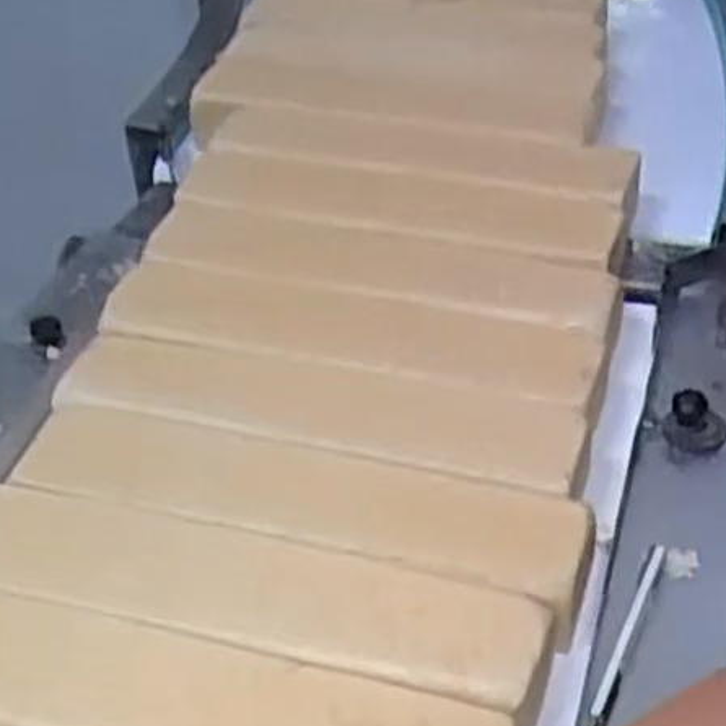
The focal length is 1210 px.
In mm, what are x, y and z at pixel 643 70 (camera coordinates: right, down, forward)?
(270, -279, 1189)

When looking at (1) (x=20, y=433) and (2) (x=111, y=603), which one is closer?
(2) (x=111, y=603)

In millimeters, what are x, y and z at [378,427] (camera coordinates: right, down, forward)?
(10, 41, 767)

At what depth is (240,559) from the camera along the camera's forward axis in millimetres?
686

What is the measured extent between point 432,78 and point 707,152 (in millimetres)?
271

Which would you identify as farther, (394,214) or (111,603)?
(394,214)

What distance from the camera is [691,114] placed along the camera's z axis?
116.1 cm

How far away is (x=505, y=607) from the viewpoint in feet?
2.15

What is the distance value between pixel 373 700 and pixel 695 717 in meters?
0.23

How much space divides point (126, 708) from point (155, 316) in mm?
336

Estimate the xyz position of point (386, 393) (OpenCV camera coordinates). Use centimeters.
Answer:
(1.5, 2.0, 79.1)

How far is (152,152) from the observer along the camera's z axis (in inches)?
44.57

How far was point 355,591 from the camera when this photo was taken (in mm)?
666

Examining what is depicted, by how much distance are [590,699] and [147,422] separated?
1.074 feet

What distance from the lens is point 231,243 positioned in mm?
933

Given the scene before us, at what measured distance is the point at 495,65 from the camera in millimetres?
1126

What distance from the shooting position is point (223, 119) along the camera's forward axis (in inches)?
42.18

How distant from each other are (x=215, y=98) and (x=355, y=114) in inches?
4.88

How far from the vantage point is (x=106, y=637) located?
64.8cm

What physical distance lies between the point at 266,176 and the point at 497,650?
501 millimetres

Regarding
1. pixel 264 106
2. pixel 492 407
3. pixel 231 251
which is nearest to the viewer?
pixel 492 407

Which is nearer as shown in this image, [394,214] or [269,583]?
[269,583]

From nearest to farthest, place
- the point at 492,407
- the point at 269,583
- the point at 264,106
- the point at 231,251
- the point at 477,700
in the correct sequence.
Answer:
the point at 477,700 < the point at 269,583 < the point at 492,407 < the point at 231,251 < the point at 264,106
